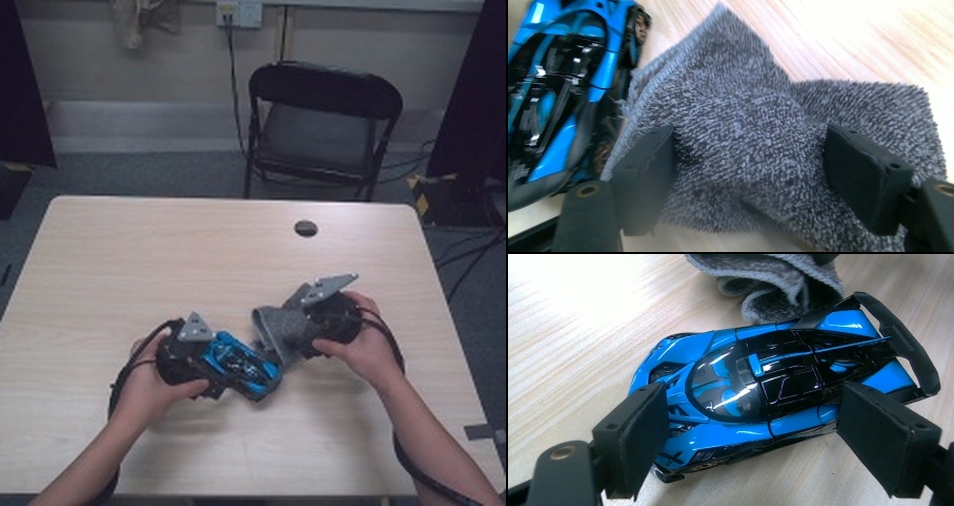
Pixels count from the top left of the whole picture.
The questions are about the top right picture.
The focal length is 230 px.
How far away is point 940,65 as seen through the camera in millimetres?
169

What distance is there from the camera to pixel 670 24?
0.173 metres

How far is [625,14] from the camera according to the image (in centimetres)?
14.3

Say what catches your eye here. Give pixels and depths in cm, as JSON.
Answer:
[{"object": "grey terry cloth", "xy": [745, 105], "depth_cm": 10.1}, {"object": "car", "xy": [555, 79], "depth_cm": 11.1}]

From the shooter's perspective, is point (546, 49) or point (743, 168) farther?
point (546, 49)

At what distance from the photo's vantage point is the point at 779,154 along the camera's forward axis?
0.092 meters

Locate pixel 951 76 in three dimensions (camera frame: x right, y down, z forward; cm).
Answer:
(16.0, -3.6, 16.5)

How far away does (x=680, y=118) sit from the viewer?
97mm

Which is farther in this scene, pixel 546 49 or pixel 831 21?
pixel 831 21

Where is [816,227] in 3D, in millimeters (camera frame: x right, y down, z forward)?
(33, 40, 88)

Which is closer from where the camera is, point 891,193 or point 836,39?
point 891,193

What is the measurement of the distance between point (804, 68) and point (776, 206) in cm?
10.8

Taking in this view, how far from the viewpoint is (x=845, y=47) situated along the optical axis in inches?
6.77

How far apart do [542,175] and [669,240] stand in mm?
64

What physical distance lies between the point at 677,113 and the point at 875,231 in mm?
81

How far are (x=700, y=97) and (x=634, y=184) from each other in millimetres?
51

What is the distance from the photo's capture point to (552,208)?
0.119 m

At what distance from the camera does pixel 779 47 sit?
0.169 meters
